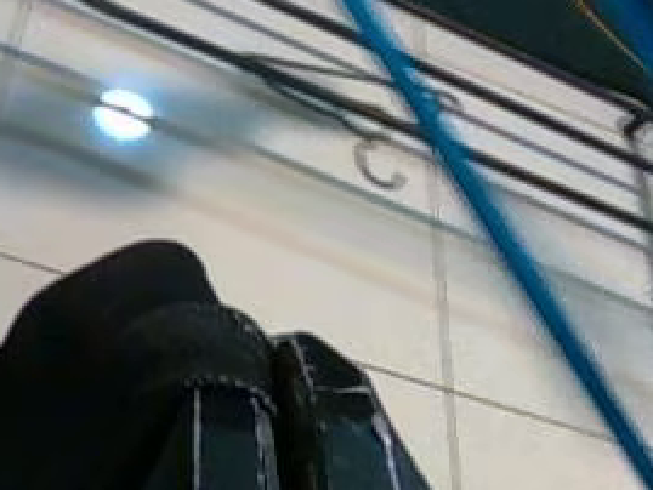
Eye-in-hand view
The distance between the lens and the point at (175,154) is 1108 mm.
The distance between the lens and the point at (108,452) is 93 mm.
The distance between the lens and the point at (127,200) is 1034 mm.
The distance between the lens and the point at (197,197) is 1089 mm.
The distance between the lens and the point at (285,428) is 84 mm.
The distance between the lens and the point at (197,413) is 79 mm.
